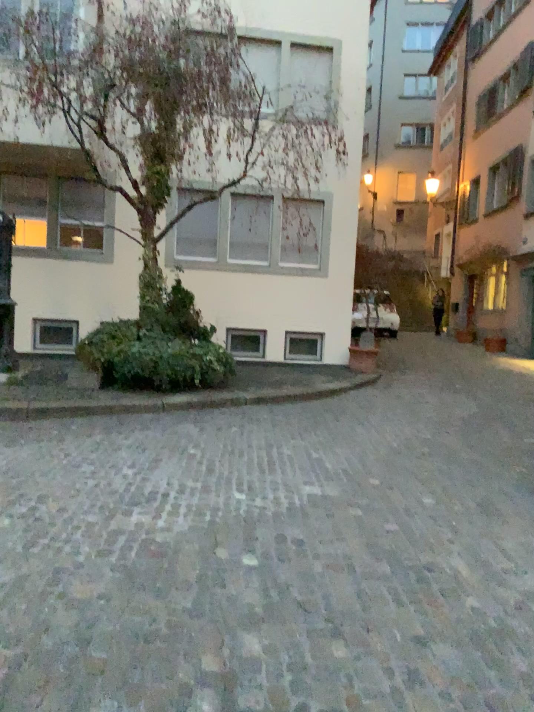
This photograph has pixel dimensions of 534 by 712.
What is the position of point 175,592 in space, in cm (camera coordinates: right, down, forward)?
(-40, 107, 257)

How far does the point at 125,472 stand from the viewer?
13.5 ft

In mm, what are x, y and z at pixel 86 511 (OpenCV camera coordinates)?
(-1050, 955, 3445)

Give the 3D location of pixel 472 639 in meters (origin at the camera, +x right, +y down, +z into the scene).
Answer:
(0.83, 1.17, 2.36)

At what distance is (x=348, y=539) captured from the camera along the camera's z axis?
3.29 metres

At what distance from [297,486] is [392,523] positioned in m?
0.74

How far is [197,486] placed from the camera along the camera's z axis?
396 centimetres

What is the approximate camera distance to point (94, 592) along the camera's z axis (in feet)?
8.25

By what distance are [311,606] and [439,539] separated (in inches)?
45.2

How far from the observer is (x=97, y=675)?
1987 mm

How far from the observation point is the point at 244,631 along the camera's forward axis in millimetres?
2305

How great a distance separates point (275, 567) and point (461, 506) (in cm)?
166

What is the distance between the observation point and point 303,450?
192 inches

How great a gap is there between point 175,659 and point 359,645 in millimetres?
699

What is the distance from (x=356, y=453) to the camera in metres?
4.86

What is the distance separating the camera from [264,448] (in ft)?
16.3
